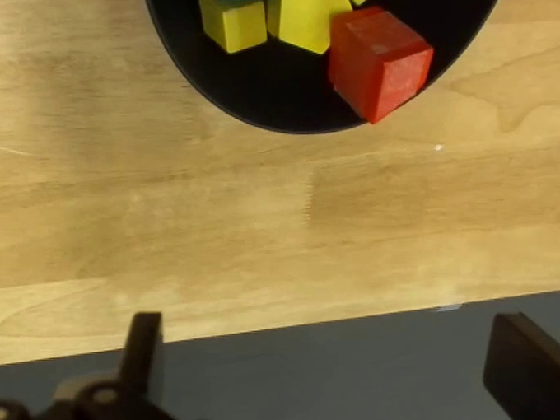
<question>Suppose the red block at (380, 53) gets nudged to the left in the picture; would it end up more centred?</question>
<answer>Yes.</answer>
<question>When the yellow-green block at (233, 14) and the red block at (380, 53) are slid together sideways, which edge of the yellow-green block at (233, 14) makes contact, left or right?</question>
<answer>Right.</answer>
